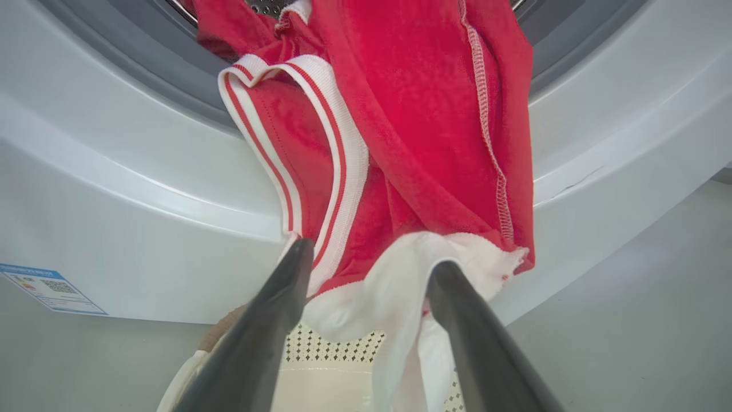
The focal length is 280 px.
<question>How far back from the lens is the point at (615,111)?
(A) 6.1 in (B) 13.3 in</question>
<answer>A</answer>
<question>which is deeper the point at (124,336) or the point at (560,113)
(A) the point at (560,113) (B) the point at (124,336)</question>
<answer>B</answer>
<question>Could you estimate how far the point at (101,276) is from the camera?
(A) 9.7 in (B) 16.3 in</question>
<answer>A</answer>
